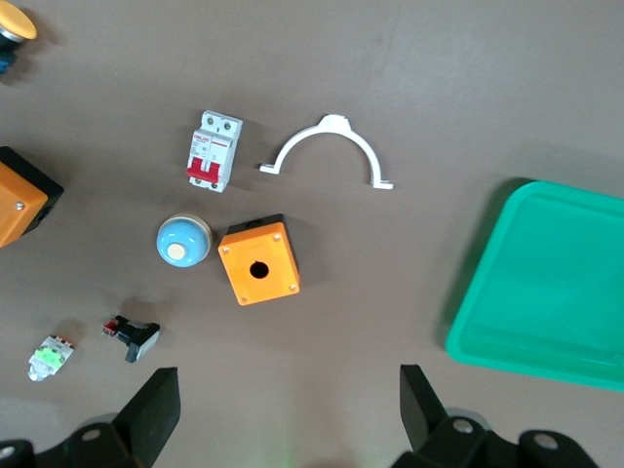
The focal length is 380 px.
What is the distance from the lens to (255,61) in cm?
39.9

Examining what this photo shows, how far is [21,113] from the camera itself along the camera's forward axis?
1.359 feet

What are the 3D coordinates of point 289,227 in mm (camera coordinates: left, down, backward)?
(31, -10, -470)

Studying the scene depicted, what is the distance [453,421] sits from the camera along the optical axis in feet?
0.351

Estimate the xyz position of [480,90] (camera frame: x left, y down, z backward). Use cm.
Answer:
(-18.2, -16.0, -41.2)

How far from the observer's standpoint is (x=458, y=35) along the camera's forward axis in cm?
39.1

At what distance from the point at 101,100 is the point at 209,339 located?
33.0 cm

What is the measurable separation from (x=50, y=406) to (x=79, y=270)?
25.2 centimetres

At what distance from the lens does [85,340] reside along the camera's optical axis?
0.528 metres

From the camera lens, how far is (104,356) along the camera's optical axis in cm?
53.9

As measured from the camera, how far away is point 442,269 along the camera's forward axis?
49.5 cm

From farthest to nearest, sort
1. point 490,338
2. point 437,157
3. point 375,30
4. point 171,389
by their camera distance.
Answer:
point 490,338 > point 437,157 > point 375,30 > point 171,389

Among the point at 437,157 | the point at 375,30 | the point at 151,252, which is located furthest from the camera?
the point at 151,252

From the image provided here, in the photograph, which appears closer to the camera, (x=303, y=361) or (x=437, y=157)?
(x=437, y=157)

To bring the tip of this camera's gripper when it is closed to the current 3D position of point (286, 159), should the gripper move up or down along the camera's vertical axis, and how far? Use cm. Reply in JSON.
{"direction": "up", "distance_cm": 14.8}

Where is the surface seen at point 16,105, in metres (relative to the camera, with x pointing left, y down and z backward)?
(0.328, -0.143, -0.411)

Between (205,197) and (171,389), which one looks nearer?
(171,389)

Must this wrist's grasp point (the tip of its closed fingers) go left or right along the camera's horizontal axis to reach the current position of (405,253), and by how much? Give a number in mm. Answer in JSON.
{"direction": "right", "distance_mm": 127}

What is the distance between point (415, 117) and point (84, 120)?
0.371 meters

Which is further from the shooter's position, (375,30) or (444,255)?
(444,255)

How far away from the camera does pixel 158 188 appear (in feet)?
1.472

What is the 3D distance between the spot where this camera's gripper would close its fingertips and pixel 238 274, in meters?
0.268

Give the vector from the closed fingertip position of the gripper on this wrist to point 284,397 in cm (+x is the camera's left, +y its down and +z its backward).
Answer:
(3.5, 18.7, -41.0)

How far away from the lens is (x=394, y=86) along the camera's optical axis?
0.409m

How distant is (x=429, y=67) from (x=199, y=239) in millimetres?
319

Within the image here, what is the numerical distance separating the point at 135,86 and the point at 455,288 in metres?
0.460

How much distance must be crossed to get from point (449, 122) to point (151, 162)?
34.5 centimetres
